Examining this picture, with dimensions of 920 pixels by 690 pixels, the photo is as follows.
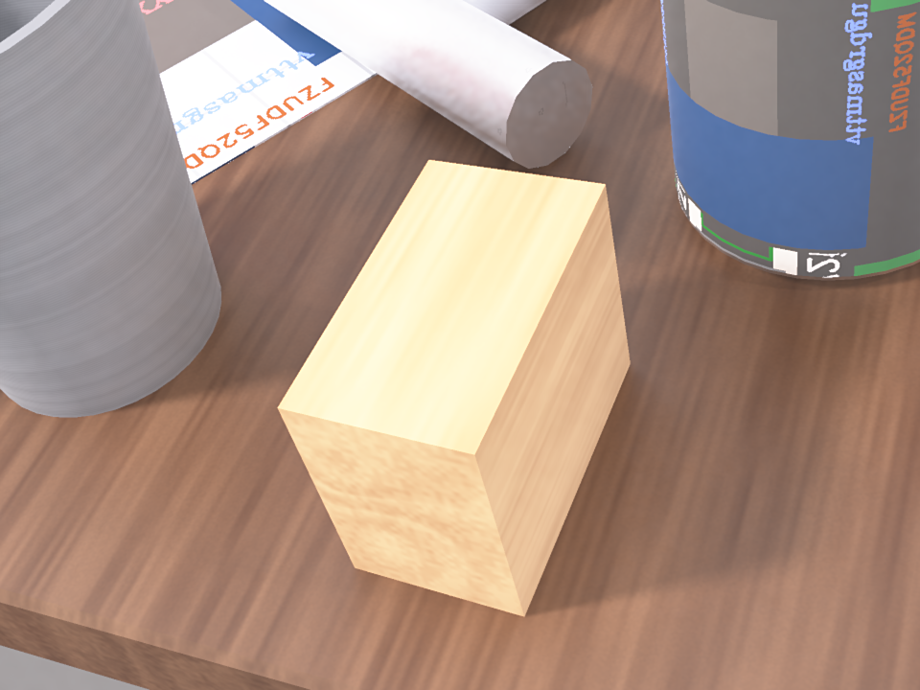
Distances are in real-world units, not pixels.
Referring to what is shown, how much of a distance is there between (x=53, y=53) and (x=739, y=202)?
0.131m

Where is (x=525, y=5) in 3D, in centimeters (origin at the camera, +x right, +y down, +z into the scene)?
(1.7, -8.9, 32.9)

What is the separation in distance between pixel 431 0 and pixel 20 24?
96 mm

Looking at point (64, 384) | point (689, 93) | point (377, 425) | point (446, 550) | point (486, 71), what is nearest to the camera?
point (377, 425)

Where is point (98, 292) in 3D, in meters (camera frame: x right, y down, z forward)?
(-0.071, -0.010, 0.247)

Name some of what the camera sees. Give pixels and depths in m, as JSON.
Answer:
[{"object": "block", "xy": [467, 381], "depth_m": 0.195}]

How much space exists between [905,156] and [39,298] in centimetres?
16.5

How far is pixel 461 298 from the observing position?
20.8 centimetres

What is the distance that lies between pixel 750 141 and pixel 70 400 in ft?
0.495

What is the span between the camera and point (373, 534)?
22.1cm

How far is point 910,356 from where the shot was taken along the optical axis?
24.3 centimetres

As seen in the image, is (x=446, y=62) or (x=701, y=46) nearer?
(x=701, y=46)

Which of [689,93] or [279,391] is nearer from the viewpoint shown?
[689,93]

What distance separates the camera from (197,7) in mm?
376

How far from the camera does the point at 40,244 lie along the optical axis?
231 millimetres

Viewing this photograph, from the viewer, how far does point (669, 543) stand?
22.6 centimetres

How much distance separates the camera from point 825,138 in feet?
0.745

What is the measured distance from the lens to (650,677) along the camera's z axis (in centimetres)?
21.0
